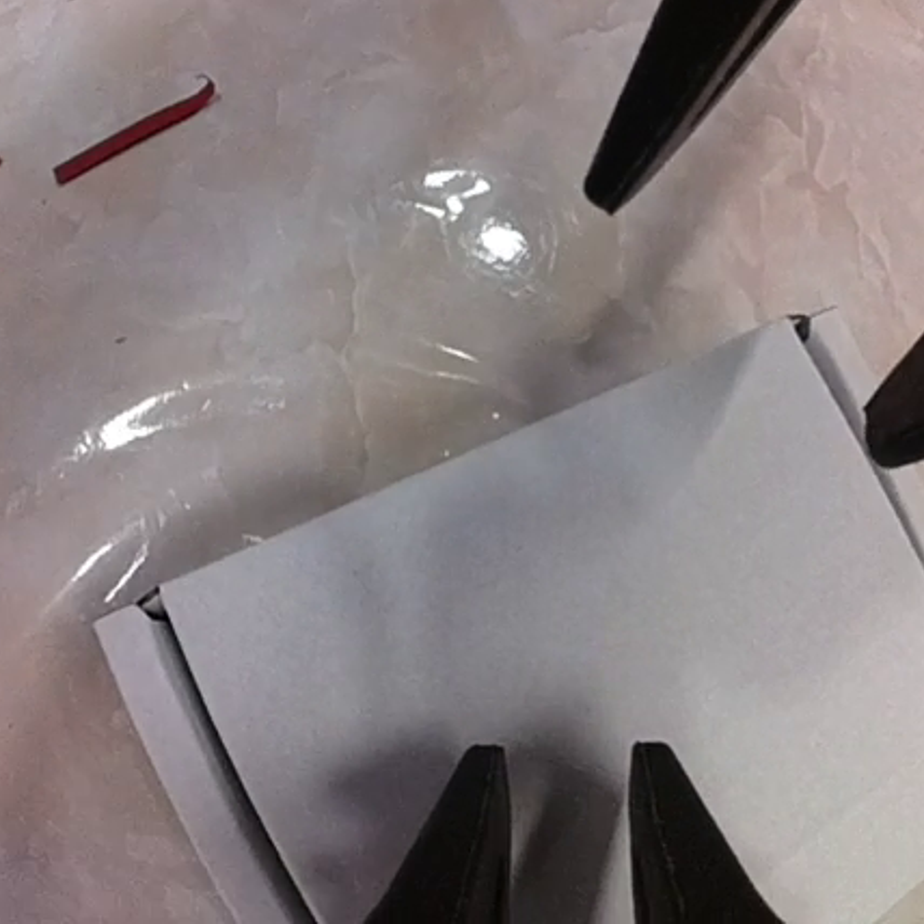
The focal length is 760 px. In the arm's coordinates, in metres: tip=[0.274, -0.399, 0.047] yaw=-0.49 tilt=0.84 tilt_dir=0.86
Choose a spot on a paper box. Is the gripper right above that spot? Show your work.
Paper box: pixel (596, 603)
Going straight down, the gripper lands at: (548, 776)
Error right in the image ≈ 0.007 m
Error up in the image ≈ 0.027 m
Image right, in the arm's axes = (cos(yaw), sin(yaw)) = (cos(-0.49), sin(-0.49)) = (0.882, -0.471)
Image up, in the arm's axes = (-sin(yaw), cos(yaw)) = (0.471, 0.882)
Move = error right * image right + error up * image up = 0.007 * (0.882, -0.471) + 0.027 * (0.471, 0.882) = (0.019, 0.021) m
New position = tip + move = (0.274, -0.399) + (0.019, 0.021) = (0.293, -0.378) m
Distance to move = sqrt(0.019^2 + 0.021^2) = 0.028 m
Lined up (within 0.02 m)? 0.028 >= 0.02, so no
